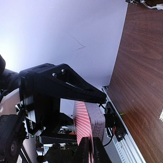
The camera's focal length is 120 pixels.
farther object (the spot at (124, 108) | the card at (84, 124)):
The spot at (124, 108)
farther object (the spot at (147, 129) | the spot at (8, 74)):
The spot at (147, 129)
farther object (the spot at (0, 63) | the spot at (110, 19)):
The spot at (110, 19)
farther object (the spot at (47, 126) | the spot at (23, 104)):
The spot at (47, 126)
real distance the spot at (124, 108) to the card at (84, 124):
0.346 m
